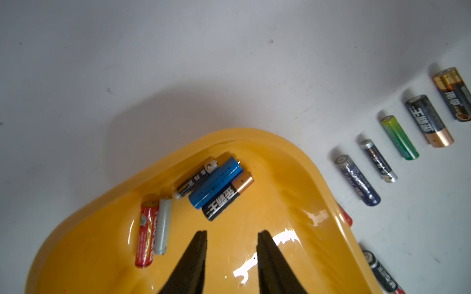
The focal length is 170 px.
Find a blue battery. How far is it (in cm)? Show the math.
Location: (226, 173)
Edge pixels: (191, 204), (237, 162)
Size in the image = sqrt((237 - 191)^2 + (204 - 162)^2) = 62 px
True size ≈ 4.8 cm
Distance from the camera = focal length * true size / size in the image = 170 * 4.8 / 62 = 13.2 cm
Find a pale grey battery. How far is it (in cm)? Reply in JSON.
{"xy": [164, 214], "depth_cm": 13.6}
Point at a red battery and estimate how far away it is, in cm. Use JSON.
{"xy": [149, 207], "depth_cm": 13.3}
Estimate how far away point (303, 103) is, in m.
0.15
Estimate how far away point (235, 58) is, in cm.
14.9
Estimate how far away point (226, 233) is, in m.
0.15
